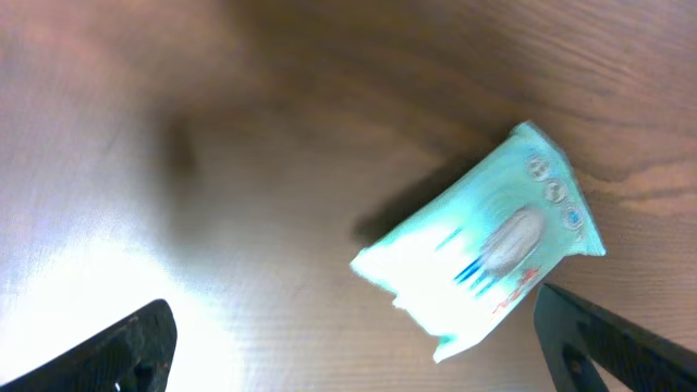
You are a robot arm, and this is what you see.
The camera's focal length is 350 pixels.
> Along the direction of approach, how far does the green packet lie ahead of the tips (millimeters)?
70 millimetres along the approach axis.
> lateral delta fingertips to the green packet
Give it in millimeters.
59 millimetres right, approximately.
